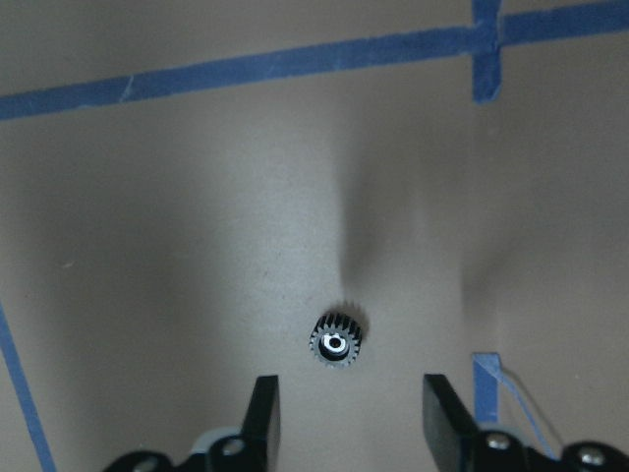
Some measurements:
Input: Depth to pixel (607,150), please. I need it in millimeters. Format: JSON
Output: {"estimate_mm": 162}
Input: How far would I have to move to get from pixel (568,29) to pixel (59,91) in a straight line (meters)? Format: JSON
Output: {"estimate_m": 0.198}
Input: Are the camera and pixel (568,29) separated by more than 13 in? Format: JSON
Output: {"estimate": false}
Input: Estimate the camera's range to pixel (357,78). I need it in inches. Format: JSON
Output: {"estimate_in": 6.7}
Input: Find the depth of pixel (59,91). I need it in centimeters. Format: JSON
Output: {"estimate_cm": 19.3}
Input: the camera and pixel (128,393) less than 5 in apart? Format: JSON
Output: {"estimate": false}
